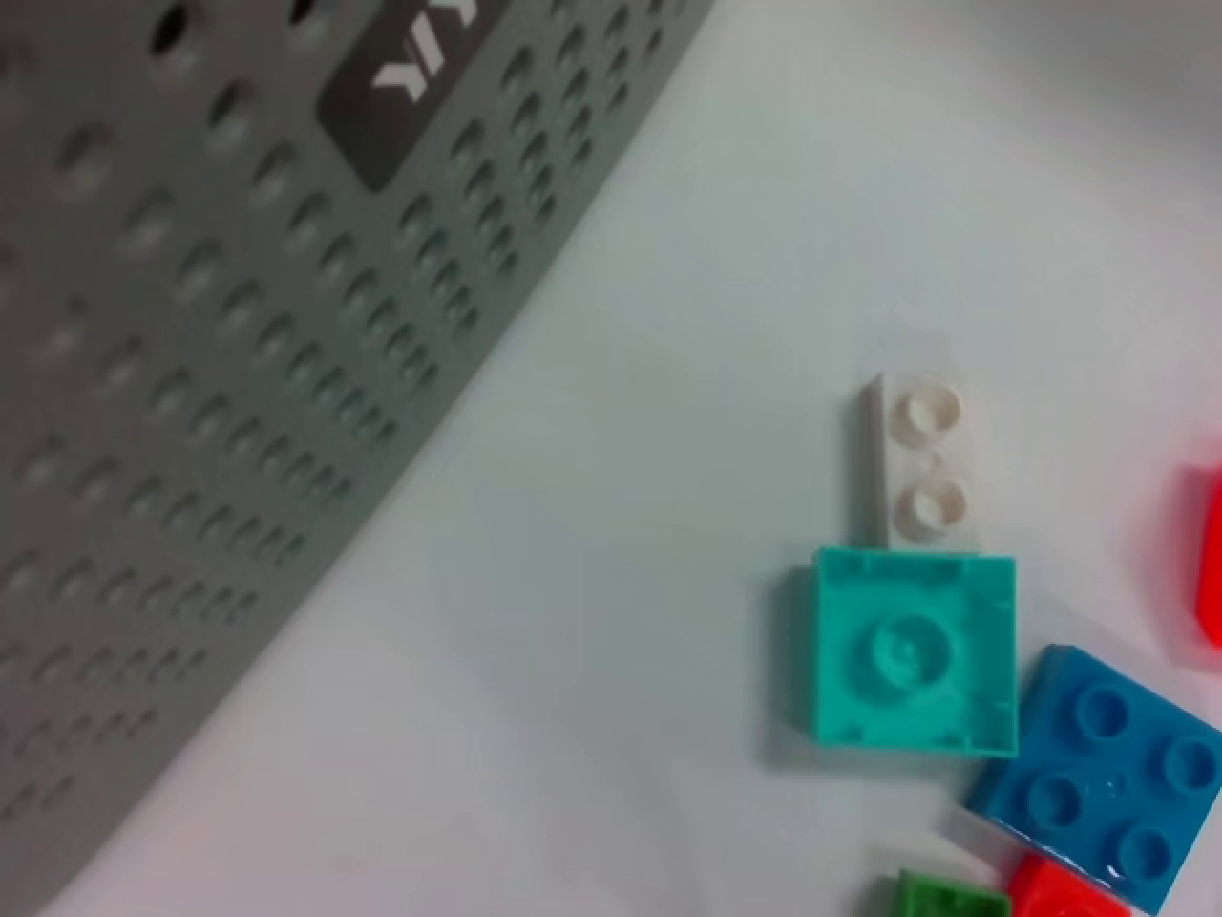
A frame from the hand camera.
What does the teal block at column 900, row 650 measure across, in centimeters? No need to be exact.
approximately 3 centimeters
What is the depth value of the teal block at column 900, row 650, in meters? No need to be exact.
approximately 0.19 meters
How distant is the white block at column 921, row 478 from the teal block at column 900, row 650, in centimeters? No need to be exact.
approximately 3 centimeters
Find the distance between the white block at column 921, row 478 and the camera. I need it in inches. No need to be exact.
approximately 8 inches
